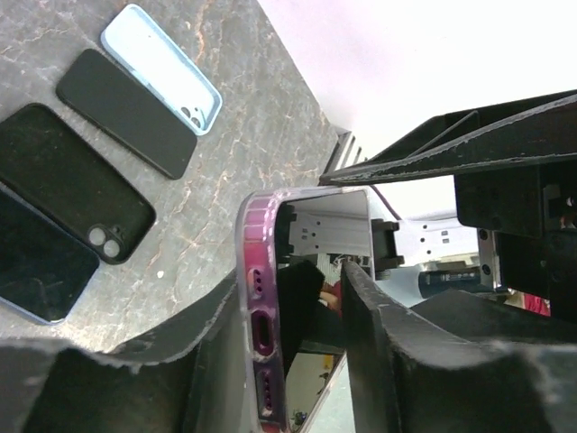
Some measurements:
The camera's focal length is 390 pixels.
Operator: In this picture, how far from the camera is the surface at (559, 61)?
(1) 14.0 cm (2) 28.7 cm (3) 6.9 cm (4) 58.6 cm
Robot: (4)
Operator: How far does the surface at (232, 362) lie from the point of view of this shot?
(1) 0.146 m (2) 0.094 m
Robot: (2)
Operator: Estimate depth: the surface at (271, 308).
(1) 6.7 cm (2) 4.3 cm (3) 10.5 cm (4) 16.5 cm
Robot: (3)
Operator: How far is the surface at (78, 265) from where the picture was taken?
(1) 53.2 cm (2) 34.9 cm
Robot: (2)
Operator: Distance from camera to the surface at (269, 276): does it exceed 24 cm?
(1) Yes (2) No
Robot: (2)
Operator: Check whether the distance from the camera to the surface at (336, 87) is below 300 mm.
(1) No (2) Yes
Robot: (1)
